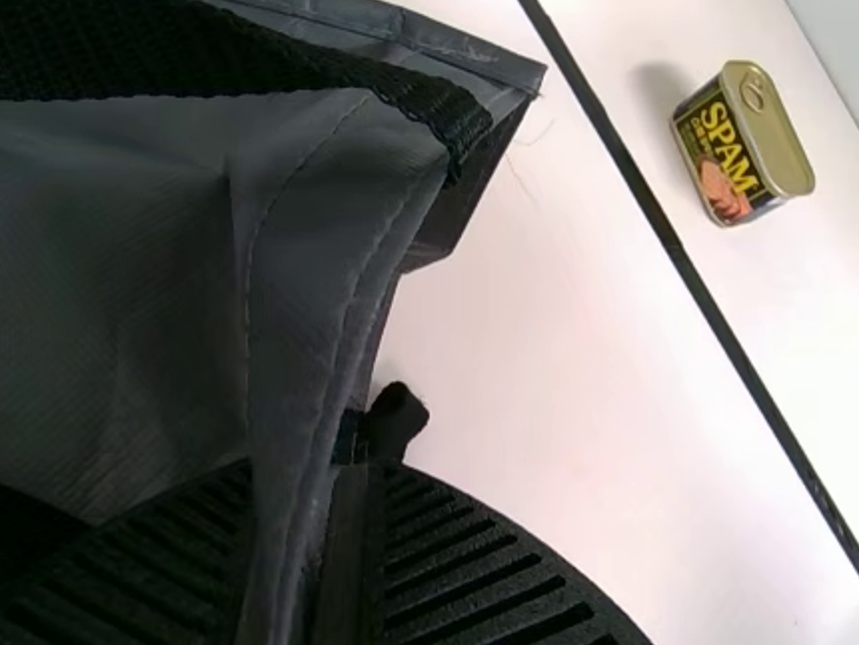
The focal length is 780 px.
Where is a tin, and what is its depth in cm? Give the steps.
Position in the image: (744, 142)
Endpoints: (710, 80), (767, 208)
Apparent size = sqrt((767 - 710)^2 + (208 - 80)^2) = 140 px
True size: about 8.4 cm
Depth = focal length * true size / apparent size = 780 * 8.4 / 140 = 46.8 cm
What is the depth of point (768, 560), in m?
0.44
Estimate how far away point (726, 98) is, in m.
0.46
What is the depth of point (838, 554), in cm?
47.6
